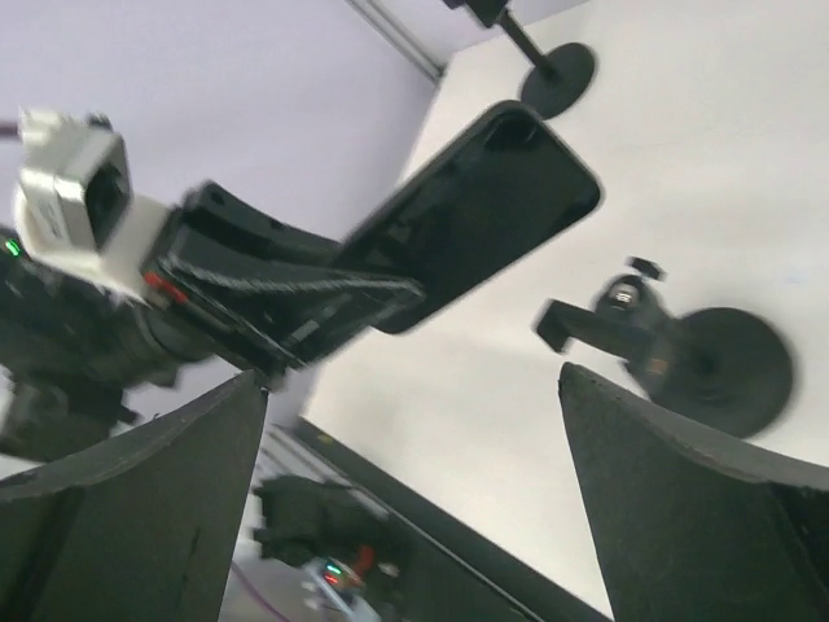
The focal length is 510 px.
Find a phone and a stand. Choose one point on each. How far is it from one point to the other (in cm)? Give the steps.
Phone: pixel (508, 187), depth ≈ 22.0 cm
Stand: pixel (715, 366), depth ≈ 39.5 cm
Gap across the image ≈ 21.8 cm
Depth gap = 39.5 − 22.0 = 17.5 cm
Total distance = √(gap across the image² + depth gap²) = √(21.8² + 17.5²) = 28.0 cm
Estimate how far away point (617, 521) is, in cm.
10.8
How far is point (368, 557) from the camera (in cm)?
58.4
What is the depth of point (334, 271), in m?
0.26
